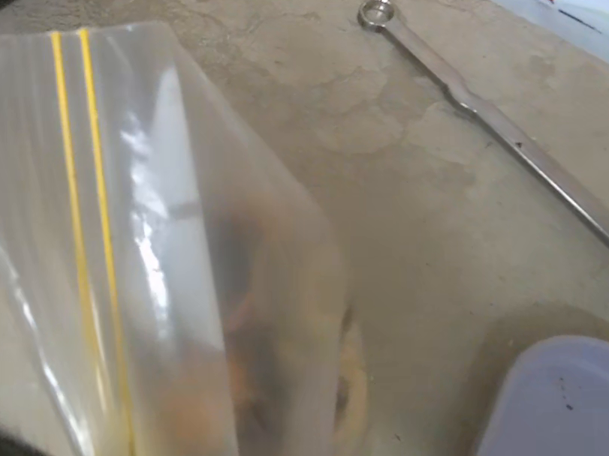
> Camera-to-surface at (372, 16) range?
Close to 30.9 cm.
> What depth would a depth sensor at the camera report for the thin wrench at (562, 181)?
The camera is 28.5 cm from the thin wrench at (562, 181).
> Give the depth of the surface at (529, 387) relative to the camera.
The surface at (529, 387) sits about 24.5 cm away.
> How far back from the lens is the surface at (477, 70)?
Somewhere near 30.8 cm.
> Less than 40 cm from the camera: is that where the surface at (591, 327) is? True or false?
true
